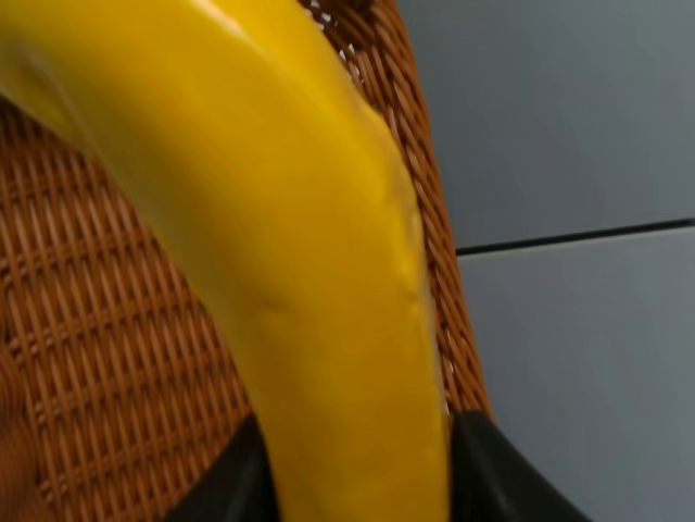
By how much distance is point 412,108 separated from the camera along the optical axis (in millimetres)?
281

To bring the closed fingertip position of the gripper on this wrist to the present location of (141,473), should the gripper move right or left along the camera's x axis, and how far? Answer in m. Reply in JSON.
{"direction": "left", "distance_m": 0.079}

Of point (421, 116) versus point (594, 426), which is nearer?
point (421, 116)

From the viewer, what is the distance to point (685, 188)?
0.399m

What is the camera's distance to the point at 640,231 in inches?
16.94

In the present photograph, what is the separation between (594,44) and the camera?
415 millimetres

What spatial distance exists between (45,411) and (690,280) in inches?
14.17

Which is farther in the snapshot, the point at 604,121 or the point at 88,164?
the point at 604,121

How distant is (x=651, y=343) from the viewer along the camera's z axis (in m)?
0.429

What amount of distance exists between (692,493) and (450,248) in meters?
0.288

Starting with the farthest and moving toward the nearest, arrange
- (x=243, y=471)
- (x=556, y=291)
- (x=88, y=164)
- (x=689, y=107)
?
1. (x=556, y=291)
2. (x=689, y=107)
3. (x=88, y=164)
4. (x=243, y=471)

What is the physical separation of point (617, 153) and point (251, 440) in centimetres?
38.2

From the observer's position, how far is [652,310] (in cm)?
42.4

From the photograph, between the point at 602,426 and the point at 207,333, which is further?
the point at 602,426

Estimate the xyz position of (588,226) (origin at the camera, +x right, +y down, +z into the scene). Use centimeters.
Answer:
(16.5, -2.6, 44.7)

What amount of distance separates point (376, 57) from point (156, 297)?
135 millimetres

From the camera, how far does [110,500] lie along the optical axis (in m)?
0.236

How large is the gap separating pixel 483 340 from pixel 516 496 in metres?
0.458

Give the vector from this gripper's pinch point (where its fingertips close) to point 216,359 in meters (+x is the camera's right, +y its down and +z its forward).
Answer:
(-0.056, 0.007, 0.141)

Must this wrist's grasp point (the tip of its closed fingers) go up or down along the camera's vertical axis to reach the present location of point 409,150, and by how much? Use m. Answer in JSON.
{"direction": "up", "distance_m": 0.079}

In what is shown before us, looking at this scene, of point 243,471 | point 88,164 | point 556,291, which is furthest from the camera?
point 556,291

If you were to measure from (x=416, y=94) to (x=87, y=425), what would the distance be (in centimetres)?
18.6

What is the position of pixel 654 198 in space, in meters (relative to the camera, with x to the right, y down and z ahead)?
(0.192, -0.042, 0.411)

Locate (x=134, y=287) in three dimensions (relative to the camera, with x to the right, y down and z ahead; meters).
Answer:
(-0.080, 0.008, 0.250)

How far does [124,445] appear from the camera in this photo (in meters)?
0.239

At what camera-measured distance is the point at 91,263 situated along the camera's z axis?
0.793ft

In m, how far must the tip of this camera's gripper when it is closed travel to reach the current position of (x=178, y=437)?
0.152
